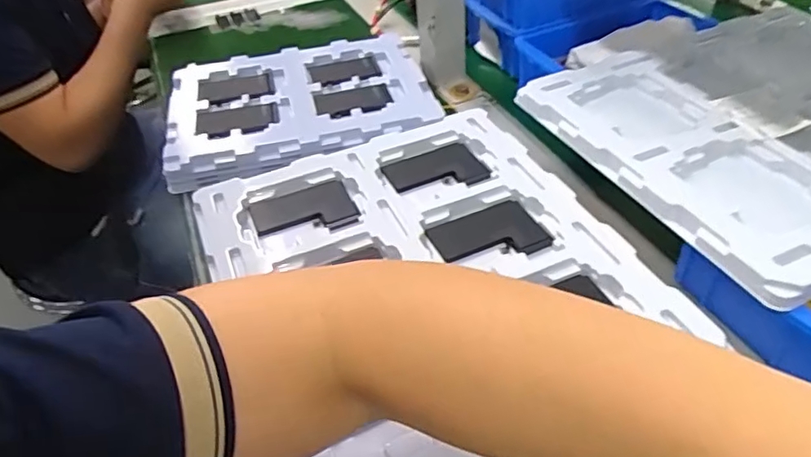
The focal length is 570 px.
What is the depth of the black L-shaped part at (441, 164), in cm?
50.3
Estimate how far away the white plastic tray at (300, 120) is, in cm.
62.8
